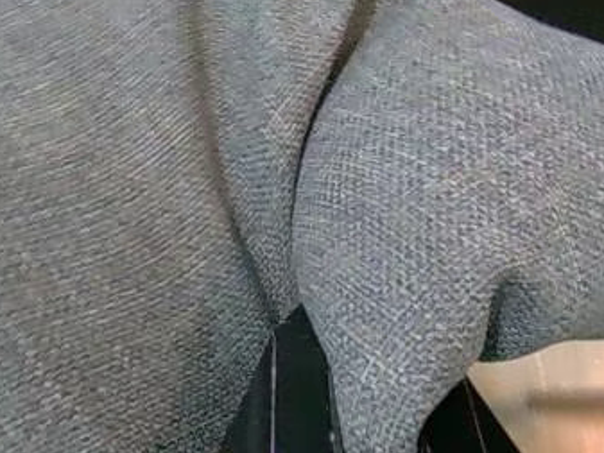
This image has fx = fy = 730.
From the viewpoint of this photo, the fabric at pixel (77, 167) is 102 mm away.
The estimated depth of the surface at (104, 187) from the camera is 103 mm.
The surface at (51, 169) is at a depth of 99 mm.
